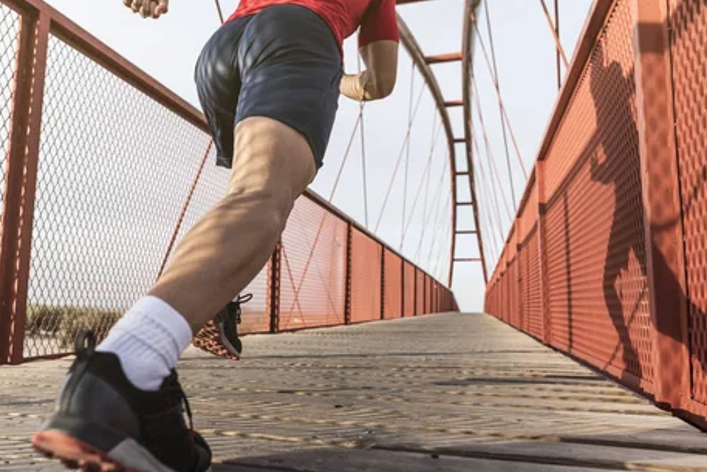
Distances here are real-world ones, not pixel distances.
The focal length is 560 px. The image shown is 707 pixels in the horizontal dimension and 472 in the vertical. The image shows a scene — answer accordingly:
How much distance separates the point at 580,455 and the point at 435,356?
1935mm

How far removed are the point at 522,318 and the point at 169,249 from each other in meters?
3.82

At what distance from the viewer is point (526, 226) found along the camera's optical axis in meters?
4.86

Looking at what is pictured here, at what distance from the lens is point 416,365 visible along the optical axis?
7.64 feet

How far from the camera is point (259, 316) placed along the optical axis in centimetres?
441

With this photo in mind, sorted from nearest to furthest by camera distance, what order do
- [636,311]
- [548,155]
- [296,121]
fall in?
[296,121]
[636,311]
[548,155]

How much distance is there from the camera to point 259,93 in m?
0.90

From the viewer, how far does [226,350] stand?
4.45ft

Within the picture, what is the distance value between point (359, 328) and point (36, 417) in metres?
5.04

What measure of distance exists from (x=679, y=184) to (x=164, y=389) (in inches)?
44.5

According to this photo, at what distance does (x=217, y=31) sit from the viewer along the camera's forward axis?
1.11 metres

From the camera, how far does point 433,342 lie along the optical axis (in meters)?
3.88

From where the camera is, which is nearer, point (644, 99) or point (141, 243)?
point (644, 99)

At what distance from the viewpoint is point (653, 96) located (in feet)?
4.29

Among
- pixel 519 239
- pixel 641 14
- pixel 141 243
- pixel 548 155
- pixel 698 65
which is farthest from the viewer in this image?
pixel 519 239

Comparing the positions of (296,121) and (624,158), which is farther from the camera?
(624,158)

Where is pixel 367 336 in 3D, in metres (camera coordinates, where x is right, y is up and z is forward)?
(0.11, -0.83, 4.58)

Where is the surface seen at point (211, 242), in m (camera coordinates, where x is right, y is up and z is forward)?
(-0.18, -0.01, 0.71)

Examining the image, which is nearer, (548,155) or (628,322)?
(628,322)

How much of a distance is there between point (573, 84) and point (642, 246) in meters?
1.18

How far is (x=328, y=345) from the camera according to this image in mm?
3438

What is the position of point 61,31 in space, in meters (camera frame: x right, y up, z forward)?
(-1.19, 0.83, 2.26)

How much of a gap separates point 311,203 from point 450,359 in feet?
10.5
